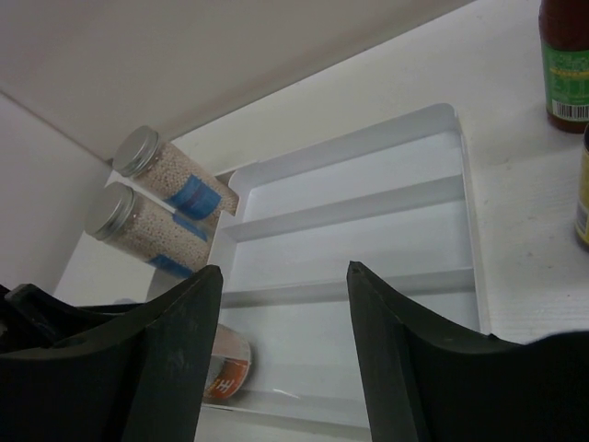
Q: What's the camera's distance to the surface at (182, 193) (millimeters)?
A: 400
Q: What's the z-distance of the surface at (381, 147) from the camera (millimeters)?
A: 378
Q: Work out how far the surface at (230, 176) is from the camera's viewpoint. In millimeters, please.
A: 454
Q: How far is the surface at (182, 193) located from the surface at (22, 196) (millimeters)?
A: 529
Q: The surface at (22, 196) — depth (millimeters)?
A: 717
